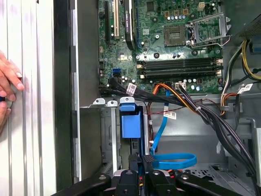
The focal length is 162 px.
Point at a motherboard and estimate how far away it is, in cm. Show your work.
Position in the image: (175, 45)
Opposite edges: (99, 46), (221, 46)
Apparent span = 221 - 99 = 122 px
Physical span ≈ 24.6 cm
Depth = focal length × physical span / apparent span = 162 × 24.6 / 122 = 32.7 cm
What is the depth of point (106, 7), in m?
0.339
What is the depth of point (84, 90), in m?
0.235
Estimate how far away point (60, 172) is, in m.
0.181
